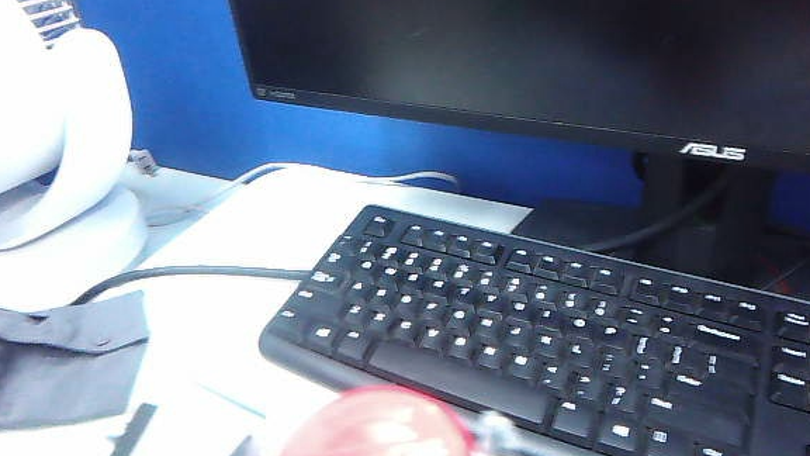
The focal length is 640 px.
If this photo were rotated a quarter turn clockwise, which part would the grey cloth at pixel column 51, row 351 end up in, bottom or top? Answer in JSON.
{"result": "top"}
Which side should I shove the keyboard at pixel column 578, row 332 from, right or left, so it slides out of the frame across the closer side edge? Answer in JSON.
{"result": "left"}
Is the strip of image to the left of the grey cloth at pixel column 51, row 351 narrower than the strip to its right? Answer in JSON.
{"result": "yes"}
